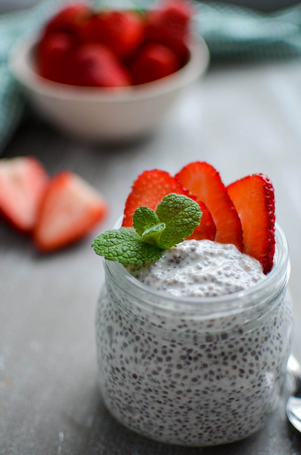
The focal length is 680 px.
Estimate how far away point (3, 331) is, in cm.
33.4
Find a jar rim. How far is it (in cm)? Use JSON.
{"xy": [208, 302], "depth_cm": 23.3}
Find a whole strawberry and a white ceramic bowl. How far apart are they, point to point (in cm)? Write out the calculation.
Whole strawberry: pixel (97, 67), depth ≈ 45.0 cm
White ceramic bowl: pixel (101, 101), depth ≈ 43.9 cm
Difference in the image plane ≈ 2.5 cm
Depth difference = 45.0 − 43.9 = 1.1 cm
Distance = √(difference in the image plane² + depth difference²) = √(2.5² + 1.1²) = 2.7 cm
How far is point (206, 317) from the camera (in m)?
0.235
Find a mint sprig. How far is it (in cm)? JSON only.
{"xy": [151, 231], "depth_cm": 24.8}
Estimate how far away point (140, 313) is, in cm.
24.3
